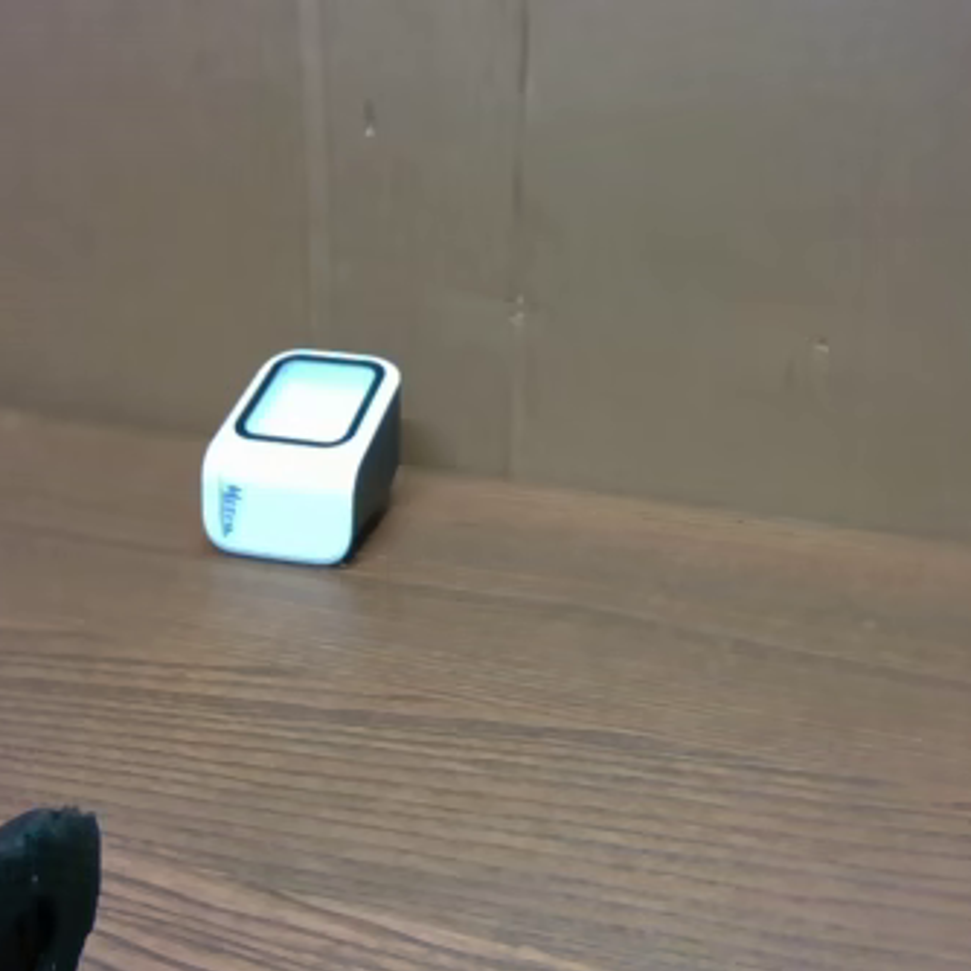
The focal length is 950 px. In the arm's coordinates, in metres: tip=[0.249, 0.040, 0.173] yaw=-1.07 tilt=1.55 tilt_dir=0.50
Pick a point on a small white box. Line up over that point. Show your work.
Small white box: pixel (300, 463)
Going straight down, the gripper lands: below the image
Offset right in the image ≈ -0.128 m
Offset up in the image ≈ 0.408 m
Image right, in the arm's axes = (cos(yaw), sin(yaw)) = (cos(-1.07), sin(-1.07)) = (0.480, -0.877)
Image up, in the arm's axes = (-sin(yaw), cos(yaw)) = (0.877, 0.480)
Move = offset right · image right + offset up · image up = -0.128 · (0.480, -0.877) + 0.408 · (0.877, 0.480) = (0.296, 0.308) m
Target = tip + move = (0.249, 0.040) + (0.296, 0.308) = (0.545, 0.348) m
Distance to move = √(0.296² + 0.308²) = 0.427 m
Already lined up (within 0.02 m)? 0.427 ≥ 0.02, so no
